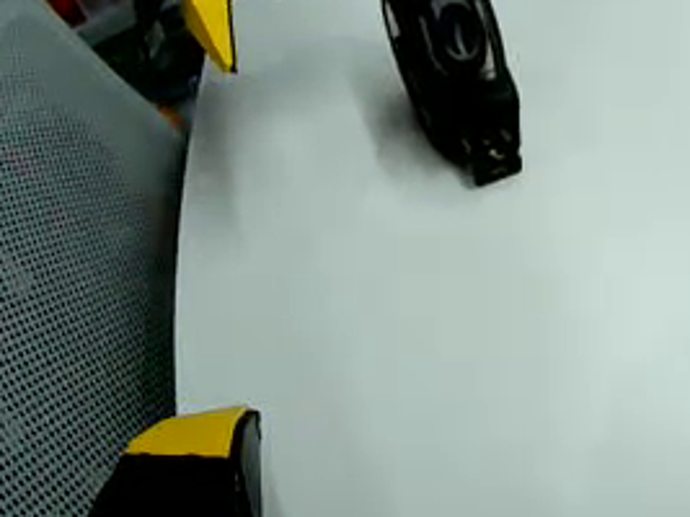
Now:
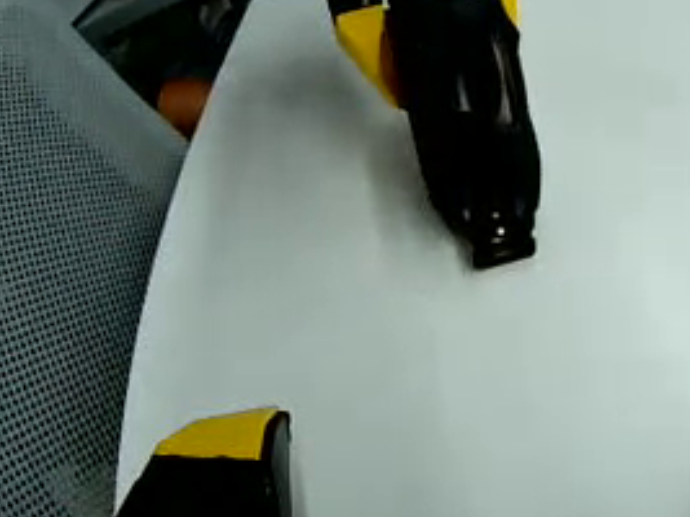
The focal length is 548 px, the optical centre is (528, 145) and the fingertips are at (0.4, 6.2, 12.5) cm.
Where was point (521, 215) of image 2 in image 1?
[509, 143]
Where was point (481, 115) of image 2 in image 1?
[471, 65]
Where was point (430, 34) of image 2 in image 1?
[422, 6]
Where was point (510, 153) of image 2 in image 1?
[495, 95]
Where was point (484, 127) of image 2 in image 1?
[472, 76]
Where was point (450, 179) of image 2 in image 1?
[450, 119]
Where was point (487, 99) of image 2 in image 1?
[475, 50]
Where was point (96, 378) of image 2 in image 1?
[122, 359]
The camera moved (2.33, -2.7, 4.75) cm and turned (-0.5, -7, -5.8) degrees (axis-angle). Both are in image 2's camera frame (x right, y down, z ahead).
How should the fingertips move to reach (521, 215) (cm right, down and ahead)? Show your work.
Same point in image 1: (509, 143)
Lens distortion: small
Corrected for the turn = (509, 143) rotated by (0.5, 7, 5.8) degrees = (577, 140)
Disparity in y = 140 - 215 = -75 px
Pixels from centre = 140 - 145 = -5 px
Depth = (focal length · move down - pixels from centre · move ahead) / disparity = (548 · (-2.7) - (-5) · 4.75) / (-75) = (-1479.6 - (-23.75)) / (-75) = -1455.85 / (-75) = 19.4 cm
Right of the camera = (x - centre x) · depth / focal length = (521 - 528) · 19.4 / 548 = -0.2 cm
Down from the camera = (y - centre y) · depth / focal length = (215 - 145) · 19.4 / 548 = 2.5 cm
From the fingertips = (right, down, depth) - fingertips = (-0.2, 2.5, 19.4) - (0.4, 6.2, 12.5) = (-0.6, -3.7, 6.9) cm
Between the fingers? no
